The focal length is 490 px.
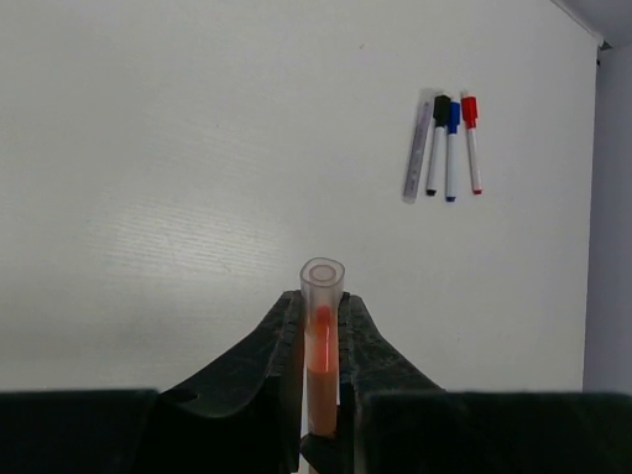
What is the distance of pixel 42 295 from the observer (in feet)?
0.960

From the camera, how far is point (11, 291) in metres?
0.284

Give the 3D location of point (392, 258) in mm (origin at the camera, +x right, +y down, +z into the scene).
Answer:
(73, 20, 457)

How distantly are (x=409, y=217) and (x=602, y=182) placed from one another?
1.463 ft

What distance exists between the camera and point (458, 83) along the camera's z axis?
521 mm

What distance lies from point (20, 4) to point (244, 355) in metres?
0.298

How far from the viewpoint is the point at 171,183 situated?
339mm

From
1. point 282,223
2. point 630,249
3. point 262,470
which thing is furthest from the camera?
point 630,249

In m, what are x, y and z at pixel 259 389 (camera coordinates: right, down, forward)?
(-0.009, 0.025, 0.078)

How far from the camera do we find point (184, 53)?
348 mm

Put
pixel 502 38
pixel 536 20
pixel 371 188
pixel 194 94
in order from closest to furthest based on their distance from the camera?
pixel 194 94, pixel 371 188, pixel 502 38, pixel 536 20

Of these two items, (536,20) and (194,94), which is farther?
(536,20)

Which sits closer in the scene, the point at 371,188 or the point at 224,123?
the point at 224,123

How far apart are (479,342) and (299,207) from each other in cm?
27.4

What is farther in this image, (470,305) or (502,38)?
(502,38)

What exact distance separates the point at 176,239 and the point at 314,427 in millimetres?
202

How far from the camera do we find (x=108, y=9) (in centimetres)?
32.0

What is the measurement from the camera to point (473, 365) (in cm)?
52.2

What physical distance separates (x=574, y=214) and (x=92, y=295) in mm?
620

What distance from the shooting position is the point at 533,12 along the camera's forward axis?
0.614 metres

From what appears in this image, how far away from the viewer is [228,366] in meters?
0.090

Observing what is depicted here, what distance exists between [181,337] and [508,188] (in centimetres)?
41.9

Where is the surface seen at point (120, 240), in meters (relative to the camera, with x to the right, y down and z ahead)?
(-0.126, 0.003, 0.319)
